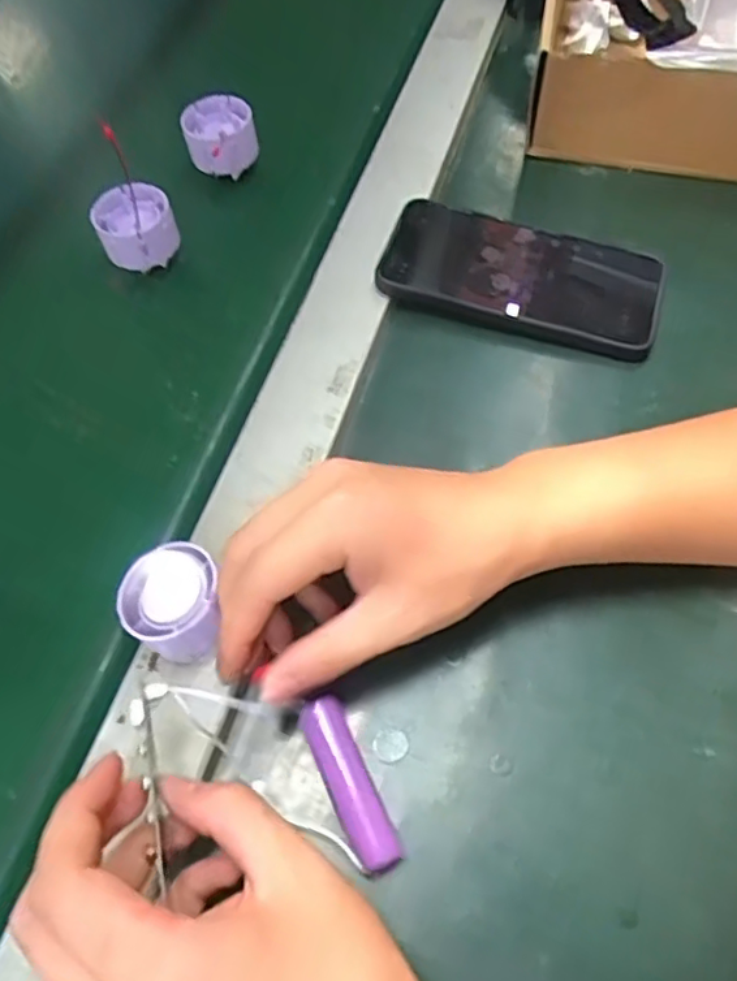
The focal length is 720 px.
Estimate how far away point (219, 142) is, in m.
0.47
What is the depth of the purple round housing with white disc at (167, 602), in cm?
32.3
